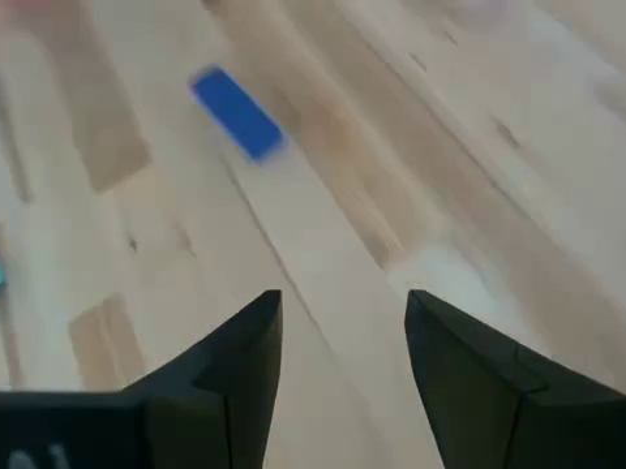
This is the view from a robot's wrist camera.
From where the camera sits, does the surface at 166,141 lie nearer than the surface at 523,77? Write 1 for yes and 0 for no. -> 0
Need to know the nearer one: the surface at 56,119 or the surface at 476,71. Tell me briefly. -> The surface at 476,71, it seems.
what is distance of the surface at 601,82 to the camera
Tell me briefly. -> Around 24.3 cm.
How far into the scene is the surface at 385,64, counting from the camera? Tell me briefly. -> Roughly 28.0 cm from the viewpoint.
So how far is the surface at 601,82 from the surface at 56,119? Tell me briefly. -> approx 38.7 cm
